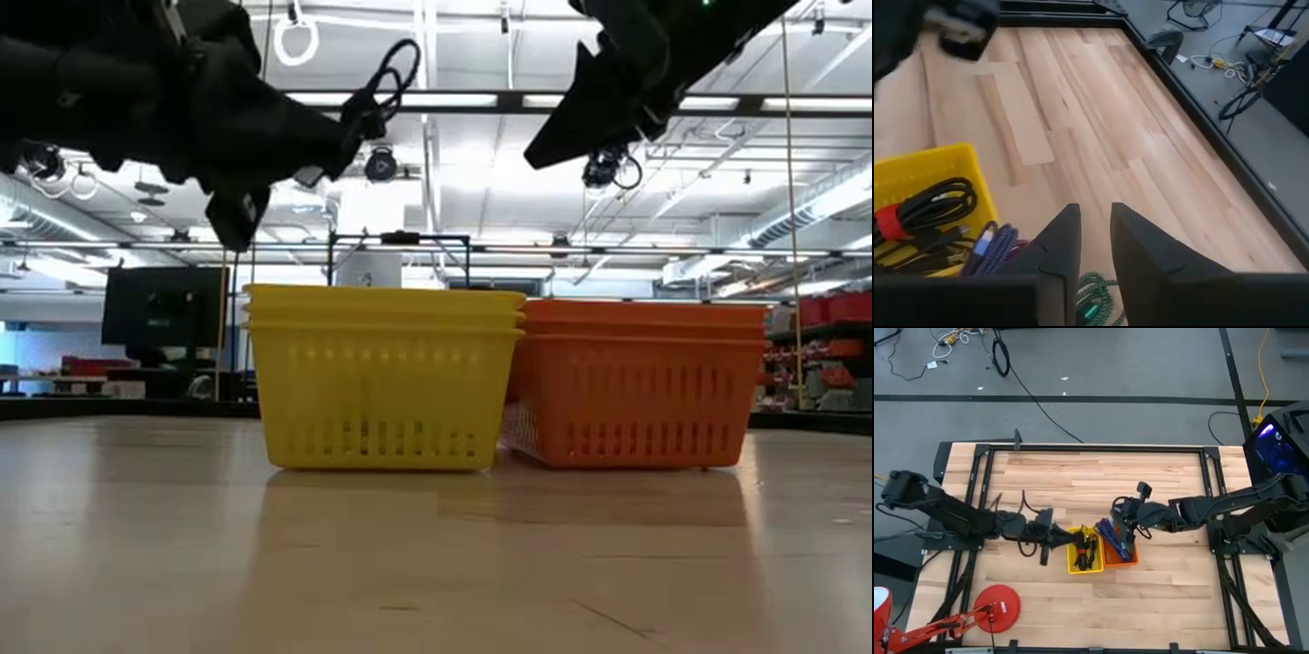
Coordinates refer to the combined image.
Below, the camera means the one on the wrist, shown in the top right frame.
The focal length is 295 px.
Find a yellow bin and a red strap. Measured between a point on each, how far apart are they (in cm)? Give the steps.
Yellow bin: at (882, 185), depth ≈ 25.5 cm
Red strap: at (896, 225), depth ≈ 23.2 cm
Difference across the image ≈ 4.0 cm
Depth difference = 25.5 − 23.2 = 2.3 cm
Straight-line distance = √(difference across the image² + depth difference²) = √(4.0² + 2.3²) = 4.6 cm
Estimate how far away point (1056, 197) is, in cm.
34.0
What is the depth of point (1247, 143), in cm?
187.4
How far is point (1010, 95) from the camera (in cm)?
42.6
